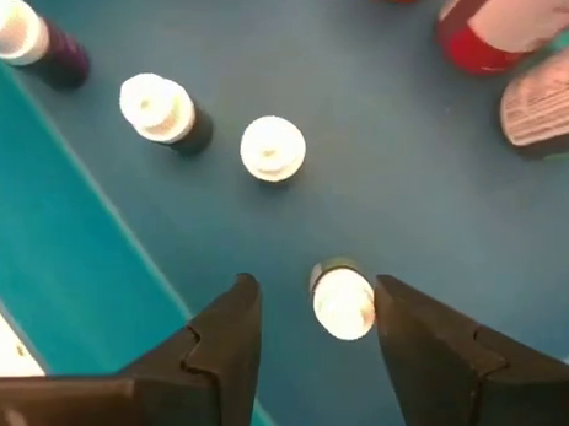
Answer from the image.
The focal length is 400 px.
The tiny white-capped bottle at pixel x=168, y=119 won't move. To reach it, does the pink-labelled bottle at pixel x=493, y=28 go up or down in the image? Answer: down
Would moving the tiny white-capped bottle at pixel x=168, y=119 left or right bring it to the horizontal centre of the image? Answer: right
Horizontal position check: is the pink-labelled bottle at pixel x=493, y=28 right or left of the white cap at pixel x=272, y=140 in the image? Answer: right
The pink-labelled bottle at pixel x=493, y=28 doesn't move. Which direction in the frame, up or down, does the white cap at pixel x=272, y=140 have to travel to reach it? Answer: up
